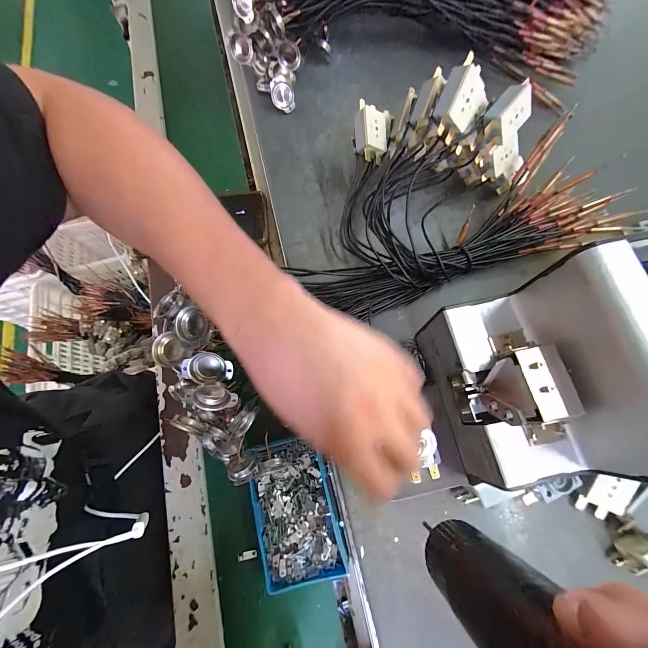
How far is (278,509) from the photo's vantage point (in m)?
0.275

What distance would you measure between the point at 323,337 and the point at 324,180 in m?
0.259

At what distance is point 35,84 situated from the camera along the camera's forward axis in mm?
189

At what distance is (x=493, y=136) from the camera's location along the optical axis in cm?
26.4

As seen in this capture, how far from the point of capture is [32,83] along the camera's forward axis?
18.9cm

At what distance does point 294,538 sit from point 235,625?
0.089 m

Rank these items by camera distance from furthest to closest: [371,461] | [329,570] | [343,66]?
1. [343,66]
2. [329,570]
3. [371,461]

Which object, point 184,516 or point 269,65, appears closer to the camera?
point 184,516

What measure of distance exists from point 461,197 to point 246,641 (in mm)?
481

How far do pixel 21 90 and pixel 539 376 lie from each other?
360 millimetres

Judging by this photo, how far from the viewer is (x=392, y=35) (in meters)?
0.421

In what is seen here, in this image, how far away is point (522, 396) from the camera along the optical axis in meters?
0.187

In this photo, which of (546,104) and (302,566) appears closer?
(302,566)

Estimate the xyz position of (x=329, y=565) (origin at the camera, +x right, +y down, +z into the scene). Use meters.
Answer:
(0.005, 0.206, 0.257)

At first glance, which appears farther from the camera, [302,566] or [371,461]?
[302,566]

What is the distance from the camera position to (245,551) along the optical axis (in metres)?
0.278

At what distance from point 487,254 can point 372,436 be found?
0.224 meters

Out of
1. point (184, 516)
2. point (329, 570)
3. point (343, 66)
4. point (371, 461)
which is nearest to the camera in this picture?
point (371, 461)

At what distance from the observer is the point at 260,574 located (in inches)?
10.74

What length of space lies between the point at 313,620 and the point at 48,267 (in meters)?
1.011

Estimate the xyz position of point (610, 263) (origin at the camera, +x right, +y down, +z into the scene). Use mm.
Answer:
(159, -33, 166)

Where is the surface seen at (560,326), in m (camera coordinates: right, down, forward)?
(0.158, 0.001, 0.201)

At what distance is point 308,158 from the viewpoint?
14.60 inches
